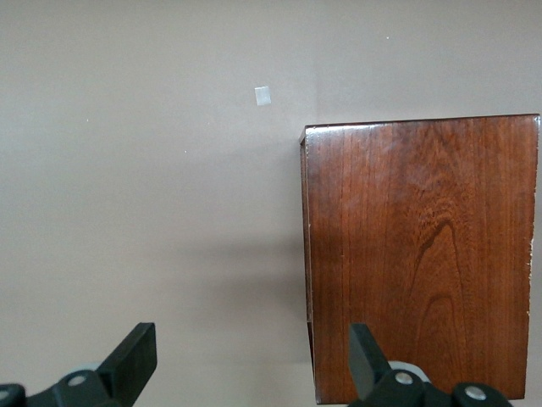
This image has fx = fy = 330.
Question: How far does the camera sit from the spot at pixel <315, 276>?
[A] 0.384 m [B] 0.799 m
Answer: [A]

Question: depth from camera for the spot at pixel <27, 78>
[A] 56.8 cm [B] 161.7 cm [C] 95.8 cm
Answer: [A]

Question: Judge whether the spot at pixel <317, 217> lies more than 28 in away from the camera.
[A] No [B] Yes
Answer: [A]

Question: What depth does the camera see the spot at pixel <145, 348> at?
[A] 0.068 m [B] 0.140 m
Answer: [B]

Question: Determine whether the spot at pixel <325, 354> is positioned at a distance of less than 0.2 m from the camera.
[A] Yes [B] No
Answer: [B]

